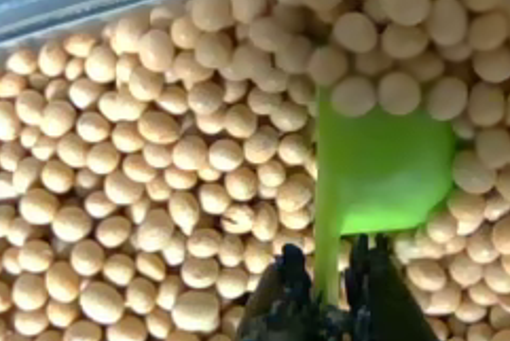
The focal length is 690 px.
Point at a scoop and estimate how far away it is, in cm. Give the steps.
Position in the image: (384, 185)
Endpoints: (317, 198), (441, 201)
Apparent size = √((441 − 317)² + (201 − 198)²) = 124 px
Actual size ≈ 2.1 cm
Depth = focal length × actual size ÷ apparent size = 690 × 2.1 ÷ 124 = 11.7 cm
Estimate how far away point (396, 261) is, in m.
0.12
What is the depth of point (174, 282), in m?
0.13
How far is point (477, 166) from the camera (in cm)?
11.3
